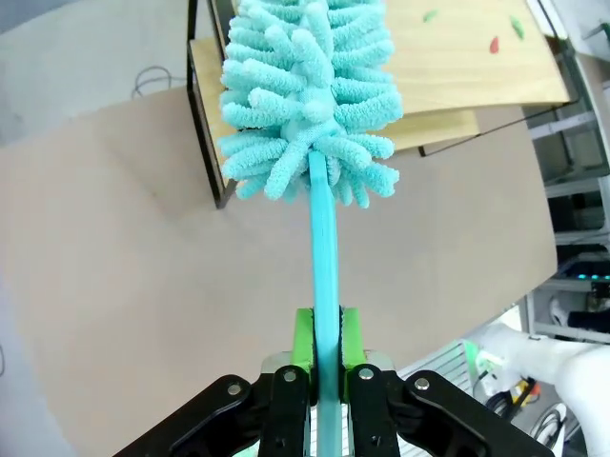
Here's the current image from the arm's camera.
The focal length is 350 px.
> Which of the point at (243, 55) or the point at (27, 381) is the shorter distance from the camera?
Looking at the point at (243, 55) and the point at (27, 381), what sits nearer the lens is the point at (243, 55).
> Find the distance between the point at (213, 272) and the point at (243, 55).
Going straight from the point at (213, 272) to the point at (243, 55) covers 41.9 centimetres.
> Estimate how far the point at (108, 390) lies from the point at (27, 381) in the physical scene.
Between the point at (27, 381) and the point at (108, 390), the distance is 16.1 centimetres.
> From the camera's point of view, is the point at (136, 62) or the point at (319, 63) farther away?
Of the point at (319, 63) and the point at (136, 62), the camera is farther from the point at (136, 62).
> What's the camera depth reading for the point at (108, 390)?
In this image, the depth of the point at (108, 390) is roughly 45.6 centimetres.
